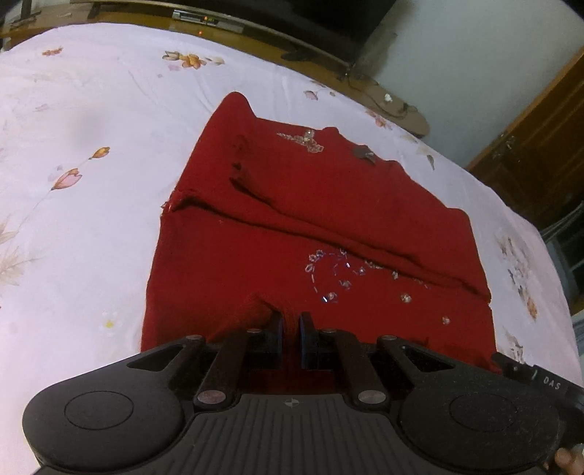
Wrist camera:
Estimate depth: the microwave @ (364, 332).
This photo doesn't show any microwave.

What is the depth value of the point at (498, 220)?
I'd estimate 0.628 m.

